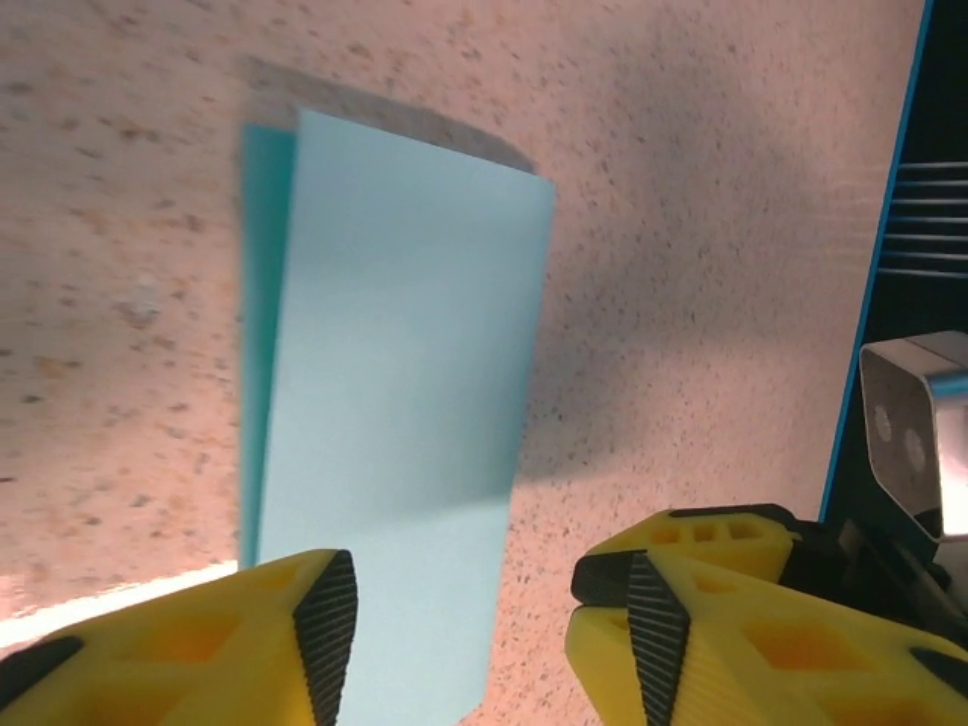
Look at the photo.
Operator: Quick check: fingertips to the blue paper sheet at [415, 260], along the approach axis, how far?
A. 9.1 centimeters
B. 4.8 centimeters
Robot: A.
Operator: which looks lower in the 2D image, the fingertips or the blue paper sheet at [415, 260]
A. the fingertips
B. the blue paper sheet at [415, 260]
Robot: A.
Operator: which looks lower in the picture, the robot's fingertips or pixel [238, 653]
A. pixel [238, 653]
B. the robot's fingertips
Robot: A.
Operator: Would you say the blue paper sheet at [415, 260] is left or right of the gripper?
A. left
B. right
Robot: A.
